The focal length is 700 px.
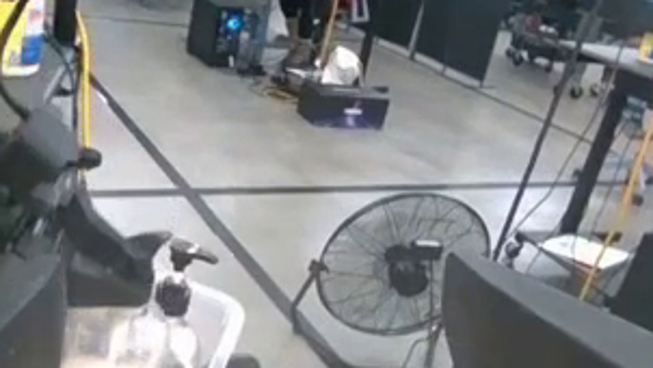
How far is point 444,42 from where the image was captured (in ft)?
17.59

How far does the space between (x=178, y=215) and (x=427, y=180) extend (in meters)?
1.61

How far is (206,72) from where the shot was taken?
16.543ft

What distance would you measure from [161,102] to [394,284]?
96.48 inches

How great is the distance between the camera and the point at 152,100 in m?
4.22

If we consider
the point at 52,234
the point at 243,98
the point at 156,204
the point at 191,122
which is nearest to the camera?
the point at 52,234

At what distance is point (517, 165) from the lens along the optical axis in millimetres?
4640

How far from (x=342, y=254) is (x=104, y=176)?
4.593 ft

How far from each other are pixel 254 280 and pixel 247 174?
3.296 feet

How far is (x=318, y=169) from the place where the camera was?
3789mm

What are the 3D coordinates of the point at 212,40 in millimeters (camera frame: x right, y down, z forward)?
(-848, -1069, 5113)

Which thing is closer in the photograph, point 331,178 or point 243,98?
point 331,178

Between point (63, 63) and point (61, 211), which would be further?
point (63, 63)

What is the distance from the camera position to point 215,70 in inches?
201.25

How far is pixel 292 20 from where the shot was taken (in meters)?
5.23

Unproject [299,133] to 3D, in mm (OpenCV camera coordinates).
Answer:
(-179, -310, 4287)

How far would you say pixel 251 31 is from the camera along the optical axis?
5.11 meters

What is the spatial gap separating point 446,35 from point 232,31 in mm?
1572

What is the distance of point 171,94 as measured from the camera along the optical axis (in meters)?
4.45

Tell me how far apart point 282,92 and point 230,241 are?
2.32m

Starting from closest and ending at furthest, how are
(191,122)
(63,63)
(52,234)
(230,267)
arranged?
(52,234), (63,63), (230,267), (191,122)

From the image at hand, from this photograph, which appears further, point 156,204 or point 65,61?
point 156,204

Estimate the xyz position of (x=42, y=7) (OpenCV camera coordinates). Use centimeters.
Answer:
(-45.7, -28.6, 106.1)
